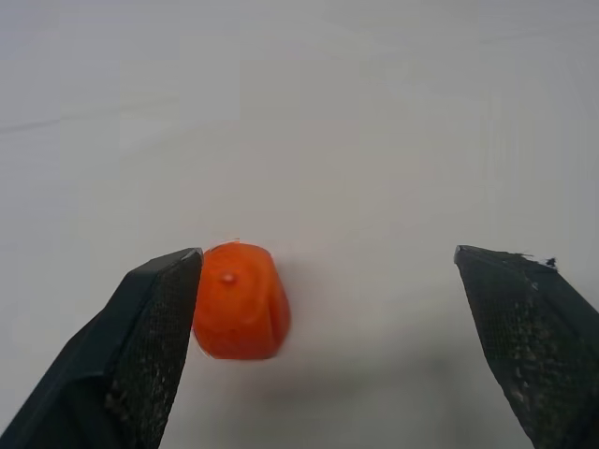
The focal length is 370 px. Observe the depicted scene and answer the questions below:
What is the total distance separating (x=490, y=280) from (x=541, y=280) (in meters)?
0.012

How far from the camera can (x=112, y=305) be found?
0.067 meters

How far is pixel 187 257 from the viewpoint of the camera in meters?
0.090

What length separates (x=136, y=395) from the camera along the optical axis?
0.063 meters

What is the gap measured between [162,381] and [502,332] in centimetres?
7.2

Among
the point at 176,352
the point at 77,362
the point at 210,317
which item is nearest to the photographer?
the point at 77,362

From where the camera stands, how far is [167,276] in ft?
0.252

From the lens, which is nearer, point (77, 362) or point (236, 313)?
point (77, 362)

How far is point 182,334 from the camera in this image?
0.086 metres

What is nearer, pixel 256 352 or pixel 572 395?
pixel 572 395

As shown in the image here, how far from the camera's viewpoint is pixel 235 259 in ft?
0.393

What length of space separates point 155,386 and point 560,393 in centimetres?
7.3

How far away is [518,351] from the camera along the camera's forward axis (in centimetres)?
7.3

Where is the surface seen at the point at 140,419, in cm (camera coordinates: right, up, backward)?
(-2.8, -3.4, -6.4)

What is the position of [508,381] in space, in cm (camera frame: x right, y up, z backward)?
(4.4, -3.3, -7.8)

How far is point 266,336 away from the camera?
0.117 metres

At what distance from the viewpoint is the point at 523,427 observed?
0.240 feet

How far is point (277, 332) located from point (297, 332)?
13 millimetres

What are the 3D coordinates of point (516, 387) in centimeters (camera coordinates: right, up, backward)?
(4.4, -3.3, -7.5)

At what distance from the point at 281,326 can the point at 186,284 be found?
0.162 feet

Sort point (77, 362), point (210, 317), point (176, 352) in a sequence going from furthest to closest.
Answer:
point (210, 317), point (176, 352), point (77, 362)
